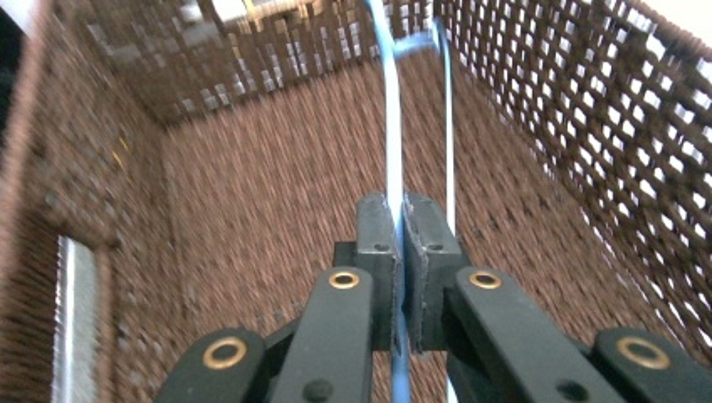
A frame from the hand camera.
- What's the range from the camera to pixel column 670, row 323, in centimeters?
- About 19.3 centimeters from the camera.
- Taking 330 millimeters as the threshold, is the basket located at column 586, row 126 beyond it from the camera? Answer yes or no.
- no
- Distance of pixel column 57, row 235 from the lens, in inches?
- Approximately 5.8 inches.
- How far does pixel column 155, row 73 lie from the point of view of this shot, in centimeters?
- Pixel column 155, row 73 sits about 25.9 centimeters away.
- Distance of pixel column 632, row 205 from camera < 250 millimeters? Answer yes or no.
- yes
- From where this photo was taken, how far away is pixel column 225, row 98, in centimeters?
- Roughly 29.6 centimeters from the viewpoint.
